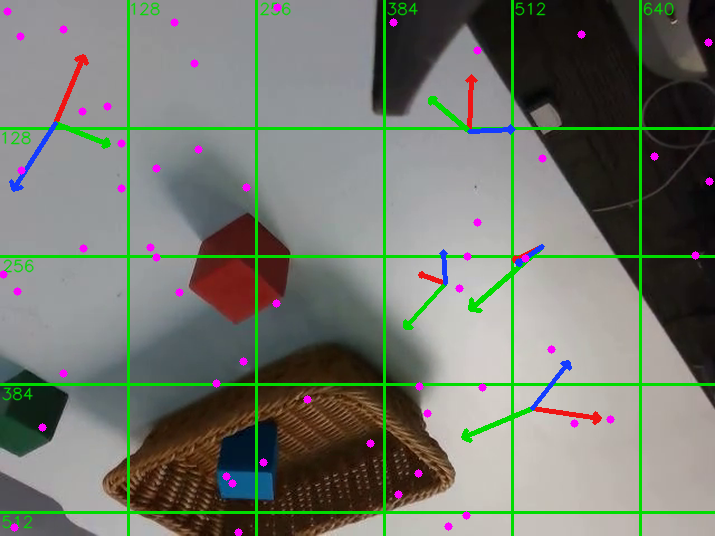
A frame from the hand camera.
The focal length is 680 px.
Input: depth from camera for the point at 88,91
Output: ~43.3 cm.
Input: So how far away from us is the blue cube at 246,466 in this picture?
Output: ~62.3 cm.
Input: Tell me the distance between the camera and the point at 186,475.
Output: ~71.2 cm.
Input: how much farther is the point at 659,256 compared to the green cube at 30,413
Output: ~89.6 cm.
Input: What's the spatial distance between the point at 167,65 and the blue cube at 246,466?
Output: ~37.2 cm.
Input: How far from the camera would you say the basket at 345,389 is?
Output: ~52.4 cm.
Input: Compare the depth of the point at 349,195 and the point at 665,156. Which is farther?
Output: The point at 665,156.
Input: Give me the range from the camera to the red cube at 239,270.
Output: ~46.6 cm.
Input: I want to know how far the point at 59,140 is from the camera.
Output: ~45.9 cm.
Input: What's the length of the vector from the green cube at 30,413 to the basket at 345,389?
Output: ~30.1 cm.
